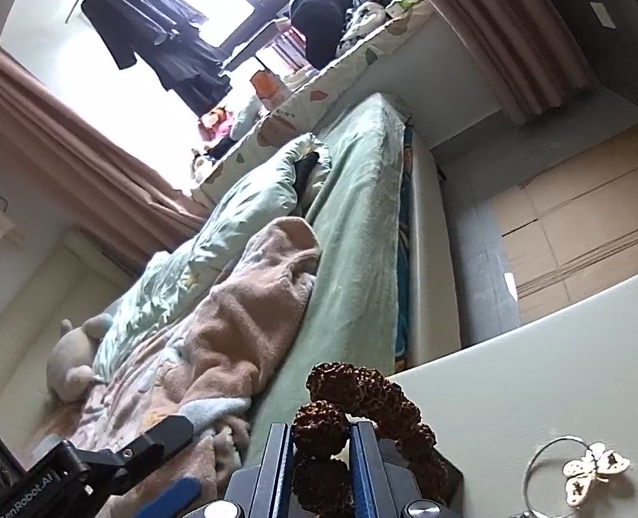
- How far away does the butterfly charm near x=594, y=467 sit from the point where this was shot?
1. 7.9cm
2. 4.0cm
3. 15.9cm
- 3.
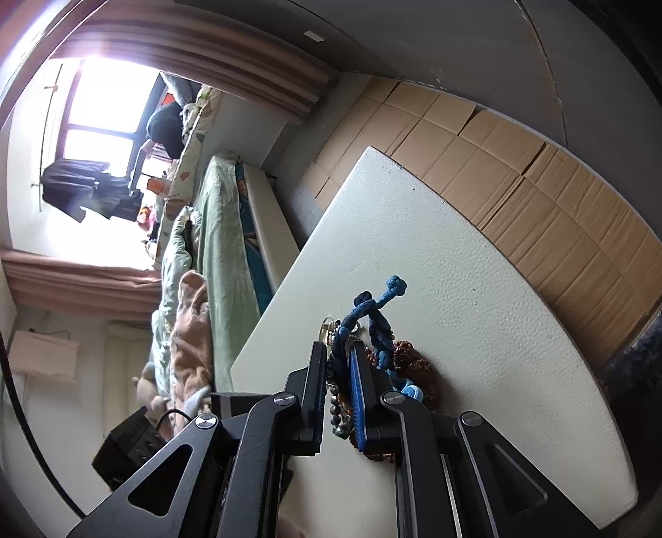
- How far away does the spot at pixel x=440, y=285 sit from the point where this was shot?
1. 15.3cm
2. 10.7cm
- 1.
